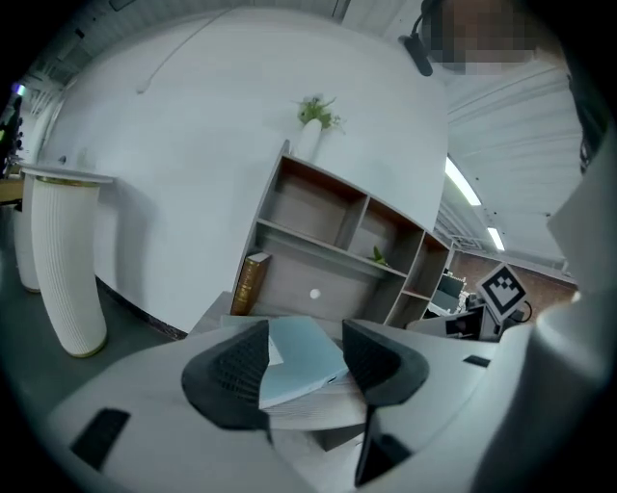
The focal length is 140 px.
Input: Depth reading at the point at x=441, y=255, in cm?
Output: Around 59.9 centimeters
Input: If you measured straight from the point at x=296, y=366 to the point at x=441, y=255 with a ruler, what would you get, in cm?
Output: Around 83.0 centimeters
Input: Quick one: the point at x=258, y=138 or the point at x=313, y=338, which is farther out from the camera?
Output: The point at x=258, y=138
